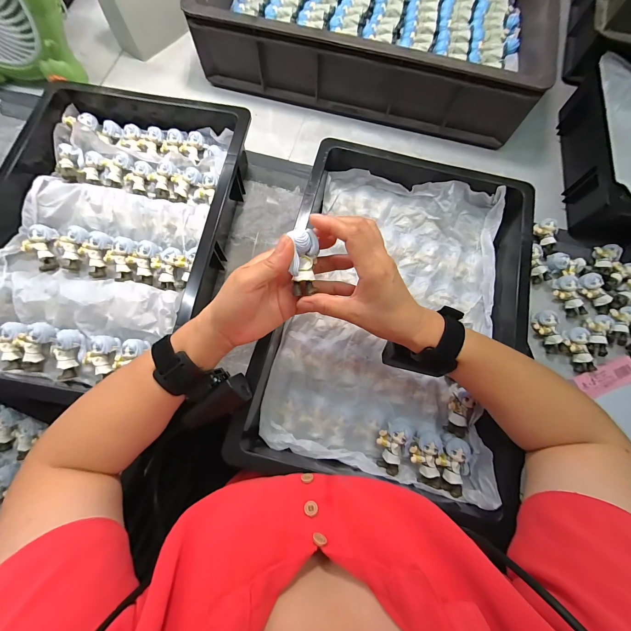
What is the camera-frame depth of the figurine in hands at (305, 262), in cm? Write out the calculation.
Opposite edges: (302, 228), (307, 295)
True span across the line of sight ≈ 6.2 cm
Apparent span = sqrt((307 - 302)^2 + (295 - 228)^2) = 67 px
Focal length ≈ 290 px
Depth = focal length * true span / apparent span = 290 * 6.2 / 67 = 26.8 cm
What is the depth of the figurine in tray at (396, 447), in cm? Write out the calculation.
Opposite edges: (408, 422), (387, 473)
True span across the line of sight ≈ 6.6 cm
Apparent span = sqrt((408 - 387)^2 + (473 - 422)^2) = 55 px
Depth = focal length * true span / apparent span = 290 * 6.6 / 55 = 34.8 cm
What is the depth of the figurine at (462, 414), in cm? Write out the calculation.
Opposite edges: (463, 388), (456, 436)
True span across the line of sight ≈ 6.0 cm
Apparent span = sqrt((463 - 456)^2 + (436 - 388)^2) = 49 px
Depth = focal length * true span / apparent span = 290 * 6.0 / 49 = 35.5 cm
